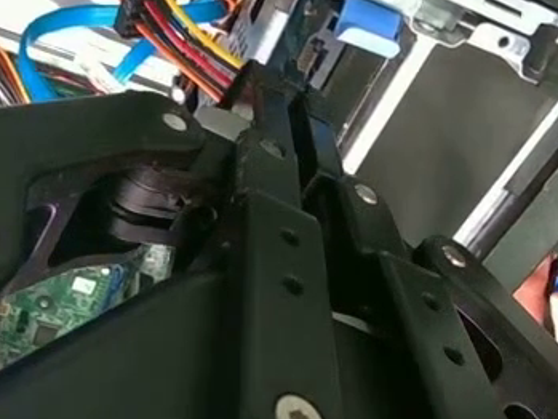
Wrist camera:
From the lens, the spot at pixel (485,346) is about 11.0 cm away.
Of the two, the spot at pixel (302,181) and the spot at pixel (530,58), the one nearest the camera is the spot at pixel (302,181).
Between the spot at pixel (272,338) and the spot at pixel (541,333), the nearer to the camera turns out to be the spot at pixel (272,338).
